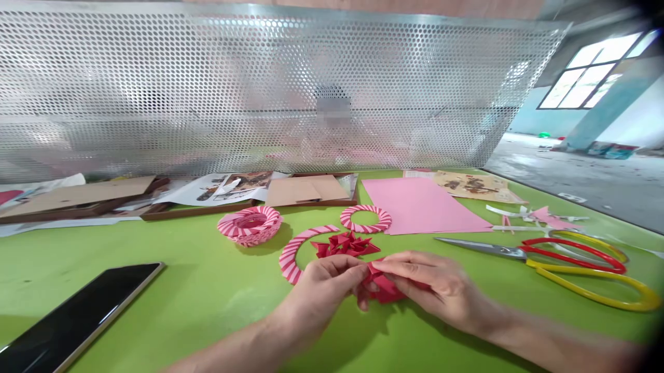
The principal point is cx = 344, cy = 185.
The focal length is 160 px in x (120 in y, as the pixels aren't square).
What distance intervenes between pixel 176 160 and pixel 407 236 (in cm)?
101.1

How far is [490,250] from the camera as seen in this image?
26.5 cm

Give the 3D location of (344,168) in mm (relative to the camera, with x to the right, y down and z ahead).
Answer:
(-1, -86, 632)

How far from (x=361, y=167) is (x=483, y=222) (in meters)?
0.425

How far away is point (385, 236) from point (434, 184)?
0.318 m

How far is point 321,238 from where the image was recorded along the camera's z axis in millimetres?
301

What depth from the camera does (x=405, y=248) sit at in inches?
11.04

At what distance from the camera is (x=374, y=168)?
0.638m

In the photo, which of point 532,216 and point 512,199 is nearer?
point 532,216

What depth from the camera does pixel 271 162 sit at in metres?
0.688

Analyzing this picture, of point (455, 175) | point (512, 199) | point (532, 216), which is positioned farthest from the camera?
point (455, 175)

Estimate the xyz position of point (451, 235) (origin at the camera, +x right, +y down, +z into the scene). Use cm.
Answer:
(20.3, 12.8, 31.1)

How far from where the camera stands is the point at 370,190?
0.481 meters

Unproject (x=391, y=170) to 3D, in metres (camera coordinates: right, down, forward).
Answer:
(0.179, -0.071, 0.627)

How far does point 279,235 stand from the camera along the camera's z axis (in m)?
0.316

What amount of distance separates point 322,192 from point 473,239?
0.338m

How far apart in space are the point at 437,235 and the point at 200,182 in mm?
680

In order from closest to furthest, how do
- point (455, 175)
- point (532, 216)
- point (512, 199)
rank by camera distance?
1. point (532, 216)
2. point (512, 199)
3. point (455, 175)

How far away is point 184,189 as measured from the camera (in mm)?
481

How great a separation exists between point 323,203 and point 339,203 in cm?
3.8

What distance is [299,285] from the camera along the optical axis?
16.0 centimetres
